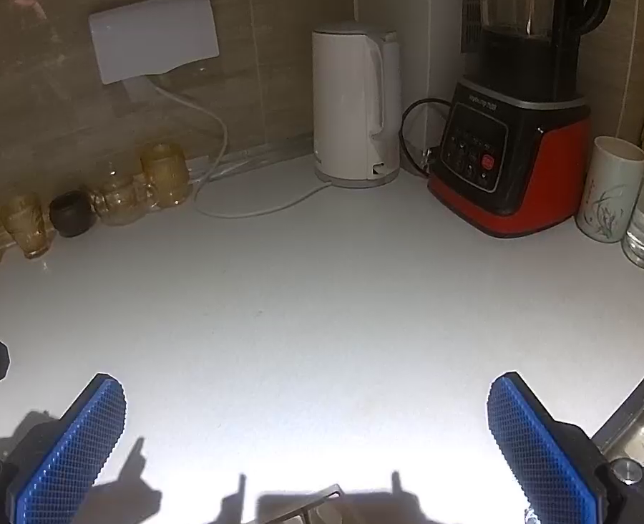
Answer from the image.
The extra depth of the point at (582, 85) over the point at (421, 312) is 9.1 cm.
The distance between the lens and the point at (555, 41) is 44.9 cm.
Seen from the camera, the point at (134, 297) lies at a depth of 51.9 cm.
